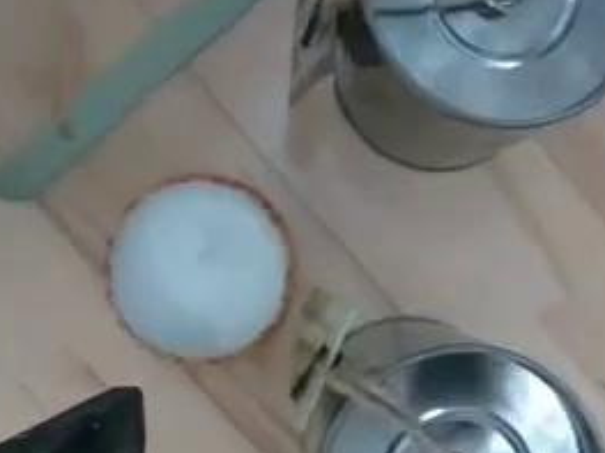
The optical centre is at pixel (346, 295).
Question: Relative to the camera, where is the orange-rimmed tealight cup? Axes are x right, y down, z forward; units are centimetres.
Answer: (-4.6, -0.8, 23.9)

